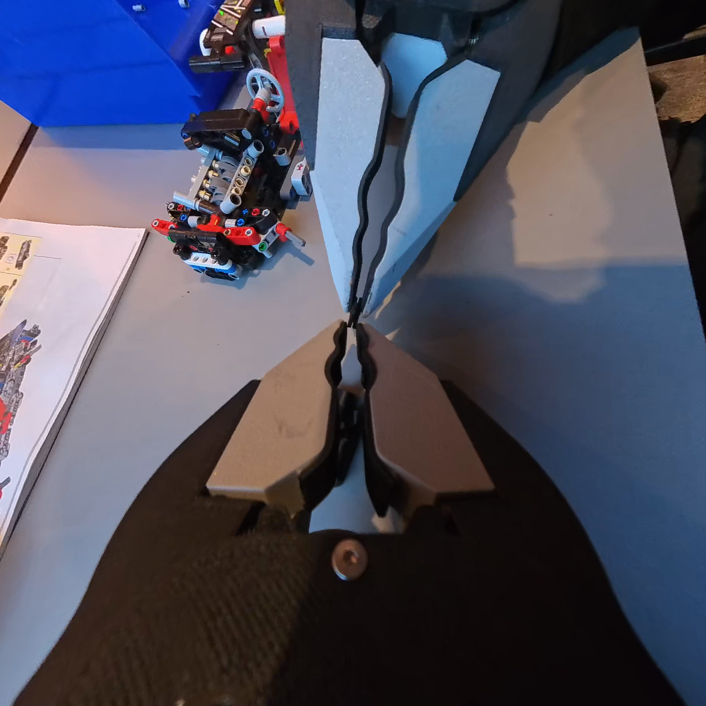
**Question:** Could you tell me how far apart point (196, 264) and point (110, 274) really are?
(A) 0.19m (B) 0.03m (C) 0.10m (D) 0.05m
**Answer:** (C)

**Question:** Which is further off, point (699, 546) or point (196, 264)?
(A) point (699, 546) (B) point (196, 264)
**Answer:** (B)

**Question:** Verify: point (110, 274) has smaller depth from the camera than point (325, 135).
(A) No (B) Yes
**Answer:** (A)

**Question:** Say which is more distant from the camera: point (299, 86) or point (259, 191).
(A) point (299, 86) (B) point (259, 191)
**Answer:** (B)

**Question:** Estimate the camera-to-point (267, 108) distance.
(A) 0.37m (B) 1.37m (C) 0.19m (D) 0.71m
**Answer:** (C)

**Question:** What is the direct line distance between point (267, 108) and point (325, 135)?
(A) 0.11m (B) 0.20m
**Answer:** (A)

